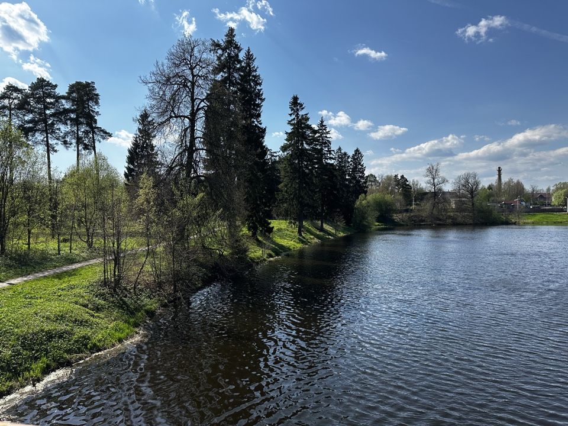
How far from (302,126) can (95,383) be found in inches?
1544

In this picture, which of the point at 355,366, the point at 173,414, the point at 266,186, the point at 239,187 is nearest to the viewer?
the point at 173,414

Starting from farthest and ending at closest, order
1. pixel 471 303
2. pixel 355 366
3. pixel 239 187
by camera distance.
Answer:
pixel 239 187 > pixel 471 303 > pixel 355 366

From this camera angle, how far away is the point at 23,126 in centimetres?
3262

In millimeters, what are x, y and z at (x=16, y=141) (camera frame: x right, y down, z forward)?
(-15716, -4220, 19641)

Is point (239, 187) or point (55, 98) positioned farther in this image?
point (55, 98)

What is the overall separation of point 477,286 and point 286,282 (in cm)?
1187

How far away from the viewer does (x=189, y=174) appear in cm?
2236

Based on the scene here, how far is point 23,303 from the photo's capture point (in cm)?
1205

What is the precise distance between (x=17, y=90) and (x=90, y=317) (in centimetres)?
3075

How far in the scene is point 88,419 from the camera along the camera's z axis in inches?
303

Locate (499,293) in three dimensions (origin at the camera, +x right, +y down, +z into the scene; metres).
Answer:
(12.20, 4.58, 18.98)

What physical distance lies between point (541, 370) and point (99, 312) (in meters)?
15.5

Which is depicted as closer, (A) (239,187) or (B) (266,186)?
(A) (239,187)

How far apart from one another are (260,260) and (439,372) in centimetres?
2013

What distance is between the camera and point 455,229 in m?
71.2

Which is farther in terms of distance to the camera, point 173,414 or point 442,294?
point 442,294

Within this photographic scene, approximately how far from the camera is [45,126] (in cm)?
3419

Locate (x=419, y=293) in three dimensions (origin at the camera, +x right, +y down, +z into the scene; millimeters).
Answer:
(7753, 4597, 19188)

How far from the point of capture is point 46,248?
22.7 metres

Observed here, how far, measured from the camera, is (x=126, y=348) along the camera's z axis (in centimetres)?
1151

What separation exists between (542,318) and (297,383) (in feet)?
40.1

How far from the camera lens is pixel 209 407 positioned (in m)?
8.30
